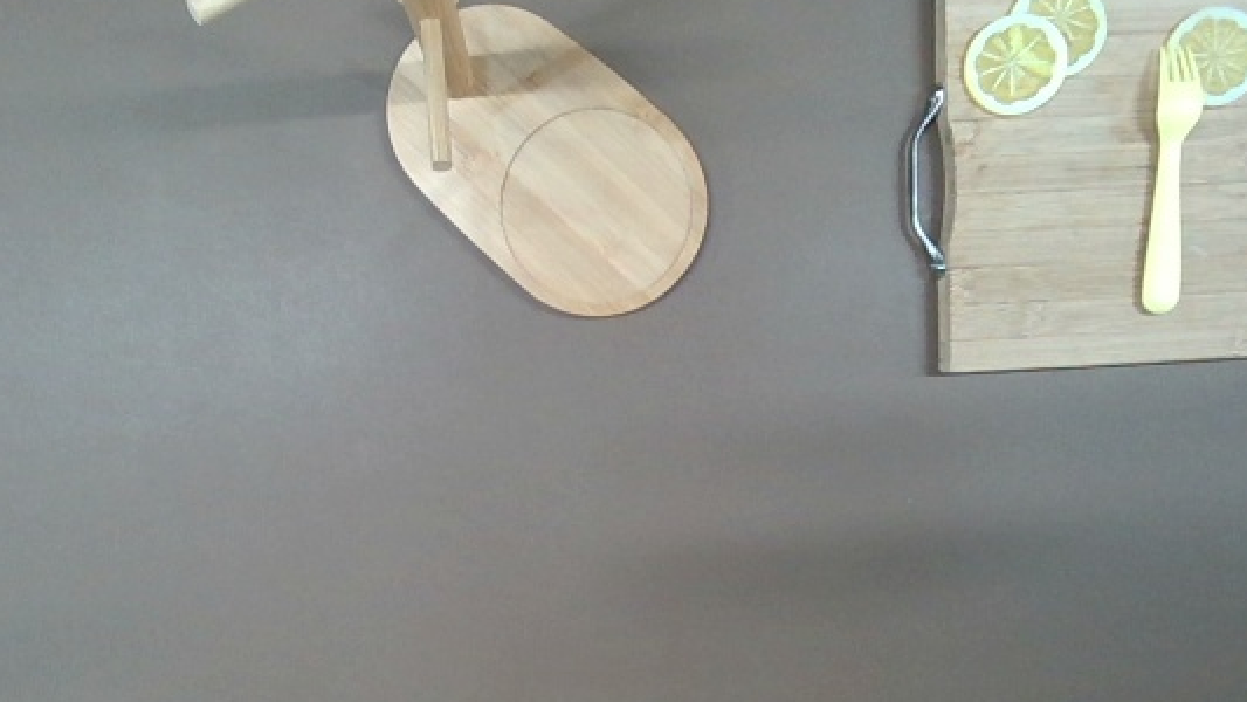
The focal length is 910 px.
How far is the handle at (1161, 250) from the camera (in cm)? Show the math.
Physical size ≈ 10.4 cm
Edges: (1161, 141), (1161, 312)
Size in pixels = 312 - 141 = 171 px
Depth = focal length × physical size / size in pixels = 910 × 10.4 / 171 = 55.3 cm
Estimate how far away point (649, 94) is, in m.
0.566
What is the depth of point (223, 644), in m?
0.601
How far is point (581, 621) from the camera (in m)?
0.601
